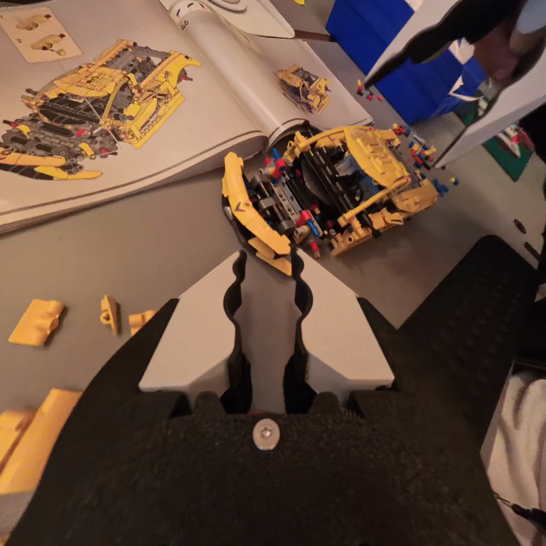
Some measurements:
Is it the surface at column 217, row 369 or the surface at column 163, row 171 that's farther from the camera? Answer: the surface at column 163, row 171
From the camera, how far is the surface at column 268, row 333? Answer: 18.0 cm
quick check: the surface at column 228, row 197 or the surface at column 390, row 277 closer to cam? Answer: the surface at column 228, row 197
